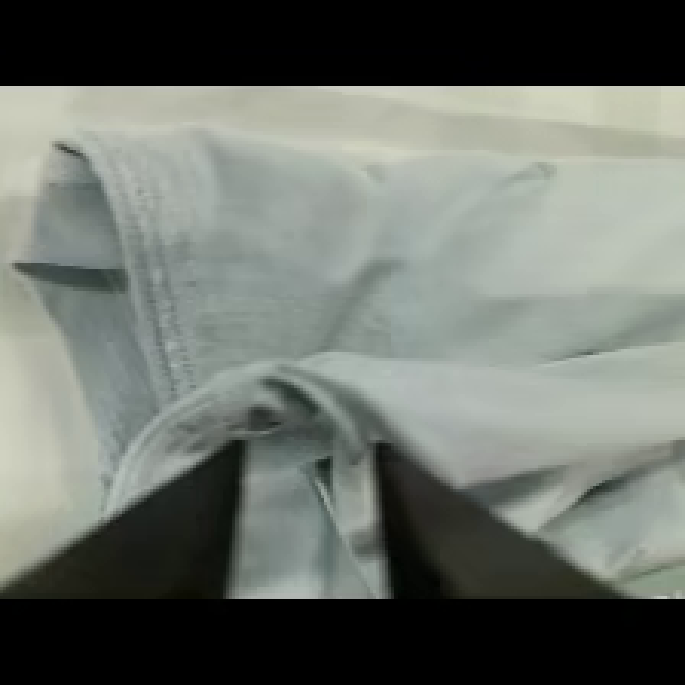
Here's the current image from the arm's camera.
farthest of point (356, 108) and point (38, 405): point (356, 108)
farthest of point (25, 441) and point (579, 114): point (579, 114)
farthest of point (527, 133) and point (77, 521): point (527, 133)
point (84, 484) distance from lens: 21 cm
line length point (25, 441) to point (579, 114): 23 cm
